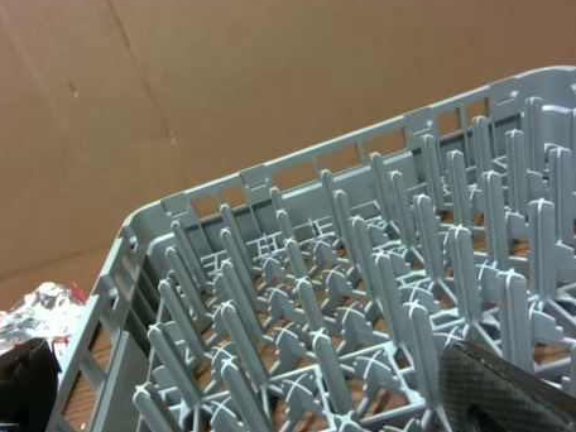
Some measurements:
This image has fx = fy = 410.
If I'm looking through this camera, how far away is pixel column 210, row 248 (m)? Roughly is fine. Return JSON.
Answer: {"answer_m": 0.46}
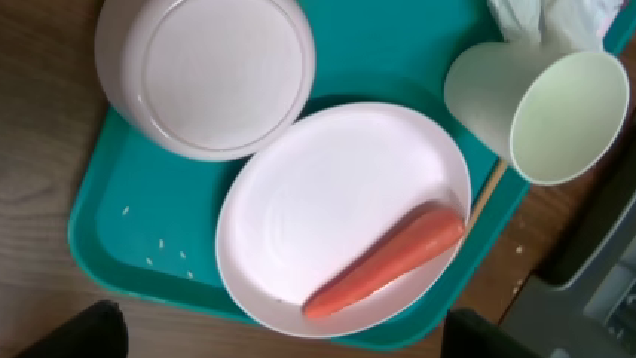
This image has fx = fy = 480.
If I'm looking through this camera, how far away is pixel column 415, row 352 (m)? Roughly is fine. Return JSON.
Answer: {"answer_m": 0.45}
